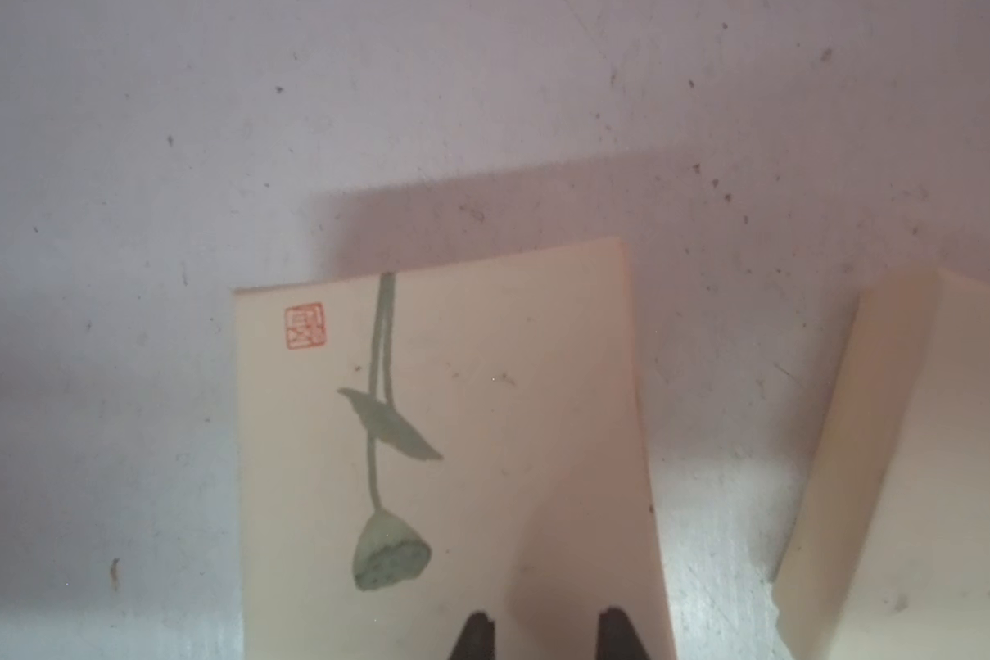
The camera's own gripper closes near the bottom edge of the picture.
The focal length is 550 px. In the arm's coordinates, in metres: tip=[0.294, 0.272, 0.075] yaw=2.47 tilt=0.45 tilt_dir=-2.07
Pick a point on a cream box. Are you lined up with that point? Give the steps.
Cream box: pixel (448, 486)
Going straight down, the gripper lands at: (557, 603)
Offset right in the image ≈ -0.022 m
Offset up in the image ≈ 0.020 m
Image right, in the arm's axes = (cos(yaw), sin(yaw)) = (cos(2.47), sin(2.47)) = (-0.783, 0.622)
Image up, in the arm's axes = (-sin(yaw), cos(yaw)) = (-0.622, -0.783)
Move = offset right * image right + offset up * image up = -0.022 * (-0.783, 0.622) + 0.020 * (-0.622, -0.783) = (0.005, -0.029) m
Goal = tip + move = (0.294, 0.272) + (0.005, -0.029) = (0.299, 0.243) m
Distance to move = sqrt(0.005^2 + (-0.029)^2) = 0.029 m
Lined up (within 0.02 m)? 0.029 >= 0.02, so no
